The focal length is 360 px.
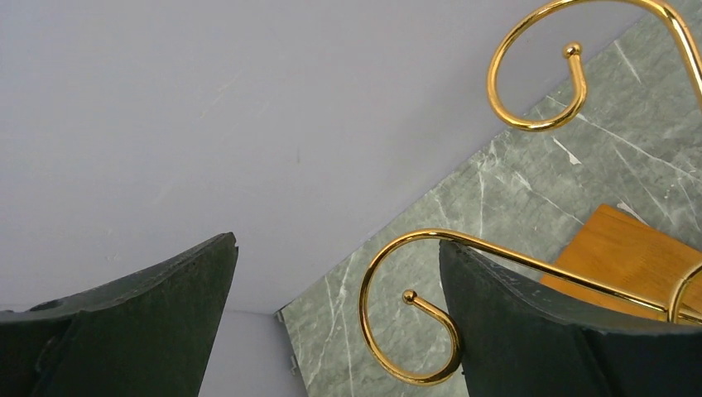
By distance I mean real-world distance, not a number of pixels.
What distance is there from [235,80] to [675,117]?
0.444m

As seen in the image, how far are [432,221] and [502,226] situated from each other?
0.095m

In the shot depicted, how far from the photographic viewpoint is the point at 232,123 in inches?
12.87

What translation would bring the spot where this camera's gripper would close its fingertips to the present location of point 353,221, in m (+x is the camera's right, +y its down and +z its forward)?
(0.011, 0.012, 0.372)

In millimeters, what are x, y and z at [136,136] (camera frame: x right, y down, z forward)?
(-181, -54, 300)

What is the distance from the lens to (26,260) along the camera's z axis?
35.4cm

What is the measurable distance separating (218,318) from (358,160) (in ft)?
1.039

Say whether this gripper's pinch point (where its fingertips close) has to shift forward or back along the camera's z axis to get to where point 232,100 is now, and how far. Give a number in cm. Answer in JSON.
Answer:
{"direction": "forward", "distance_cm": 15.9}

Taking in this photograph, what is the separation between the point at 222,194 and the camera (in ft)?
1.279

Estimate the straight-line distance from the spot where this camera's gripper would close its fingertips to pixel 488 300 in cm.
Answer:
7.0

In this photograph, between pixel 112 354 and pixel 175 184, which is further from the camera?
pixel 175 184

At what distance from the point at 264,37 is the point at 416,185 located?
0.302m

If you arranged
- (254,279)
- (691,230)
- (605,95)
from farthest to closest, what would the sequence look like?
(254,279)
(605,95)
(691,230)

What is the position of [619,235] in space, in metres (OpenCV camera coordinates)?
(0.273, 0.035, 0.358)

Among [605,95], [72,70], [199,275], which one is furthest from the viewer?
[605,95]

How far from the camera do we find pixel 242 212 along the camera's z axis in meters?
0.424

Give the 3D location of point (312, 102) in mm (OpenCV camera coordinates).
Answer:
(-36, -94, 342)

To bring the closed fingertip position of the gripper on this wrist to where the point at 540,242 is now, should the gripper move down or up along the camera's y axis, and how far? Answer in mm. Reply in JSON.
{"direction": "down", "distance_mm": 32}

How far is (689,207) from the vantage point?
13.67 inches

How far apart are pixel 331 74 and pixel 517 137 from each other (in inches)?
10.87

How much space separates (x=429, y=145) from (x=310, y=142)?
0.161 m

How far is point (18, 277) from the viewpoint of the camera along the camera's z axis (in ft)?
1.206

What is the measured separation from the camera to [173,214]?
384 millimetres

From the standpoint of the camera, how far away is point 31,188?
0.981ft

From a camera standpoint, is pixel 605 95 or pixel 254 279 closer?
pixel 605 95

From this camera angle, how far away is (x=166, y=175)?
34.3 cm

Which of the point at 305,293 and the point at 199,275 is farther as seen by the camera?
the point at 305,293
